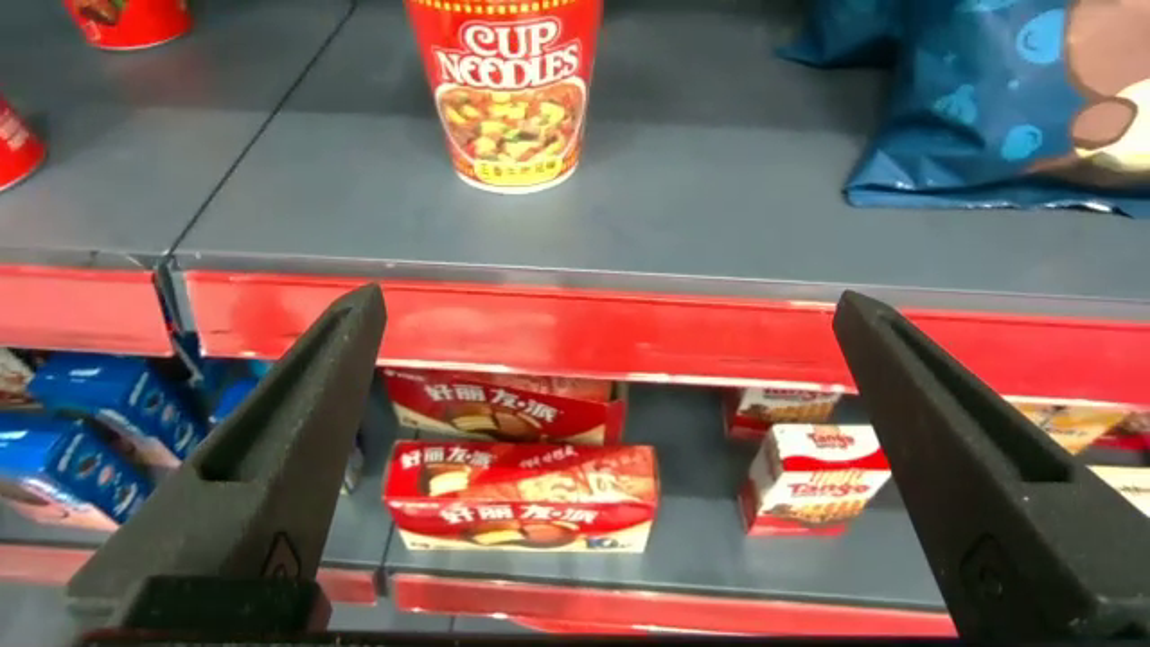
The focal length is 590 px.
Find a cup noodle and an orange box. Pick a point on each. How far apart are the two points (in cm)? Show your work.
Cup noodle: pixel (477, 495), depth ≈ 52.1 cm
Orange box: pixel (486, 407), depth ≈ 61.8 cm
Difference across the image ≈ 6.4 cm
Depth difference = 61.8 − 52.1 = 9.7 cm
Distance = √(difference across the image² + depth difference²) = √(6.4² + 9.7²) = 11.6 cm
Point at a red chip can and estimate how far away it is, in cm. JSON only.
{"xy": [505, 47], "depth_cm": 24.2}
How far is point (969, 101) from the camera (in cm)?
28.7
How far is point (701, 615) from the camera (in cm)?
57.3
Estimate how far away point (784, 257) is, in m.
0.276
